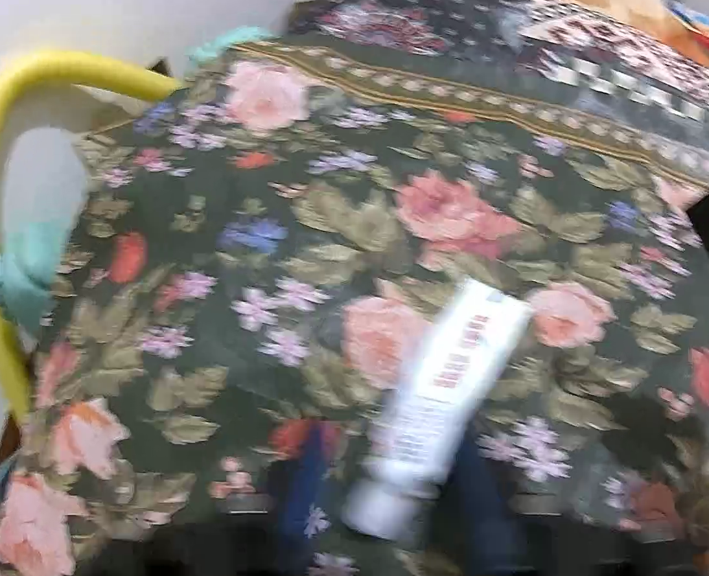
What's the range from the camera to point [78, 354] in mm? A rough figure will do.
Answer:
145 mm
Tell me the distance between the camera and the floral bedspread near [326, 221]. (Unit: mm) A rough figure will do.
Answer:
154 mm
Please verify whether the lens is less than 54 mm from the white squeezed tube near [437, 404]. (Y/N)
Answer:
N
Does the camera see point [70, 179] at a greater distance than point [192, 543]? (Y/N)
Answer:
Y
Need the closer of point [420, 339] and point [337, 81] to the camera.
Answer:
point [420, 339]
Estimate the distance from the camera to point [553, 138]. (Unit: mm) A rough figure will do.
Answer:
214 mm
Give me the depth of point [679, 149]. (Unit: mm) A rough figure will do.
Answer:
197 mm
